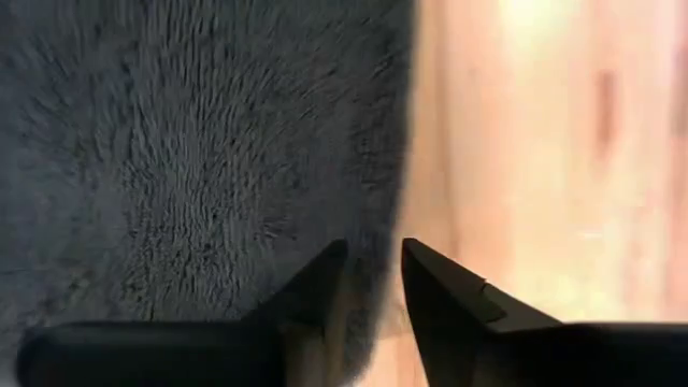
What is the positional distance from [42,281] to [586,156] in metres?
0.219

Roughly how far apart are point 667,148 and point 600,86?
2.03 inches

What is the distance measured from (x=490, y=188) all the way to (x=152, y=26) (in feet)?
0.456

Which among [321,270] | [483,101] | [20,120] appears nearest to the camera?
[321,270]

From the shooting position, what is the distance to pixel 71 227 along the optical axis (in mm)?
113

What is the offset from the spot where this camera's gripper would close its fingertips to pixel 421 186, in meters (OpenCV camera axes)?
(0.020, -0.023, 0.031)

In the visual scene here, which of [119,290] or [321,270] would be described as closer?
[321,270]

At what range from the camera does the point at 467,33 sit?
13.6 cm

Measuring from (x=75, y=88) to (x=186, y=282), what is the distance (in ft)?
0.235

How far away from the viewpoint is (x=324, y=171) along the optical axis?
0.428ft

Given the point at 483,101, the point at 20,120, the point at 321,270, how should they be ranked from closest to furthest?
1. the point at 321,270
2. the point at 20,120
3. the point at 483,101

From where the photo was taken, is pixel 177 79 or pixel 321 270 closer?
pixel 321 270

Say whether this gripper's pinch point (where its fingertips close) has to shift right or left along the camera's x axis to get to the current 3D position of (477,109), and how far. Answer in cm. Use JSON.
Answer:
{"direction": "right", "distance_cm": 4.3}

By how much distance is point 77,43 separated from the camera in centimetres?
10.6

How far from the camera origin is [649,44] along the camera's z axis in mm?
157

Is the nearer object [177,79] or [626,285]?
[177,79]

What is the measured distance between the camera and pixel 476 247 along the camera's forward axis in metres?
0.151

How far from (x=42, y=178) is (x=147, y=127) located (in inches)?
1.40

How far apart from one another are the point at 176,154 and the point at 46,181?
0.130ft

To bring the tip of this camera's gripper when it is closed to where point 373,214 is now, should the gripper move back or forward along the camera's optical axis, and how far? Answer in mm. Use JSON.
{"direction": "forward", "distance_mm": 28}

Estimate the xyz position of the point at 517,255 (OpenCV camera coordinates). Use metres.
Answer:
(0.077, 0.026, 0.156)

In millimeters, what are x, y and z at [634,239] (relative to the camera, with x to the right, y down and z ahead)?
(143, 21, 171)

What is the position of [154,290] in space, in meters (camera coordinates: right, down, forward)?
(-0.068, 0.033, 0.122)

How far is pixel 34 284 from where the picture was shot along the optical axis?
0.113 metres

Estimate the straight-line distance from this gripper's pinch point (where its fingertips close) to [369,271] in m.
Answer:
0.032

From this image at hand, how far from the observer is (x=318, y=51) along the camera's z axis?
12.3 cm

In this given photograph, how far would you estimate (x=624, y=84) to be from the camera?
157mm
